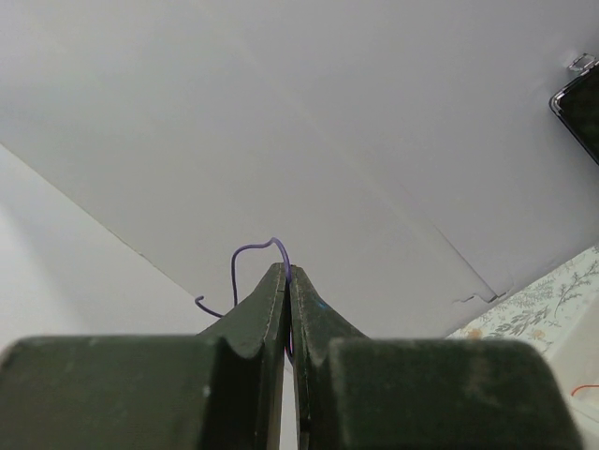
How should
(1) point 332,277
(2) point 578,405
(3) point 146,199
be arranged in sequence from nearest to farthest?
(2) point 578,405
(3) point 146,199
(1) point 332,277

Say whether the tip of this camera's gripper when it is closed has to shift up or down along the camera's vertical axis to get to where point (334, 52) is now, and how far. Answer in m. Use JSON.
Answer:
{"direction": "up", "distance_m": 0.271}

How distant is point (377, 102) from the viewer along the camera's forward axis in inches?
21.62

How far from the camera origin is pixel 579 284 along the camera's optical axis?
0.55 metres

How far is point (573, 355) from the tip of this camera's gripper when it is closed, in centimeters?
46.0

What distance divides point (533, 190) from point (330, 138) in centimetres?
33.1

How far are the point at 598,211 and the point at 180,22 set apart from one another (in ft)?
2.29

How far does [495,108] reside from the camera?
53.7cm

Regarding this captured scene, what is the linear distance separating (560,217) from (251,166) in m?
0.51

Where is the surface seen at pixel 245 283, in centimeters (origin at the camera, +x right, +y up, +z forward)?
(-8.7, -10.3, 68.7)

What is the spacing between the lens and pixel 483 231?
0.61 meters

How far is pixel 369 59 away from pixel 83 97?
439 millimetres

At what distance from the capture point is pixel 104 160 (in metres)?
0.60

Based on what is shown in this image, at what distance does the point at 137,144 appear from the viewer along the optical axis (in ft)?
1.94

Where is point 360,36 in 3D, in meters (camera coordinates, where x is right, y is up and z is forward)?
(0.097, 0.271, 0.515)

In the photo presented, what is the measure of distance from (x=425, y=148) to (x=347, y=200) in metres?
0.14

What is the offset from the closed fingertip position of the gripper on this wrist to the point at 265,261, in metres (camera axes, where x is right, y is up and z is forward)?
(-0.047, -0.041, 0.516)

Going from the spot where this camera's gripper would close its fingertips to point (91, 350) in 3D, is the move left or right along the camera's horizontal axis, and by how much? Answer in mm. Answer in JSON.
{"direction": "left", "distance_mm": 17}

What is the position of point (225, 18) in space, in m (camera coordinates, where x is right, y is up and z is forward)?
(-0.095, 0.296, 0.513)

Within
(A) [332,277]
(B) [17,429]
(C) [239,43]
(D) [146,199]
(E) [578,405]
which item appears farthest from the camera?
(A) [332,277]

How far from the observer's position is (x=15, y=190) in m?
0.58

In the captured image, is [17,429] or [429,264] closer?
[17,429]

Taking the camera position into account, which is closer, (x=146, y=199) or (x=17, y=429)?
(x=17, y=429)

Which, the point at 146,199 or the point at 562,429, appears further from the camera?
the point at 146,199

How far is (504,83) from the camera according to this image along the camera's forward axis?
20.63 inches

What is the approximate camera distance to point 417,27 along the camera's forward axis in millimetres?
506

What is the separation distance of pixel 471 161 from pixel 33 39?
2.251ft
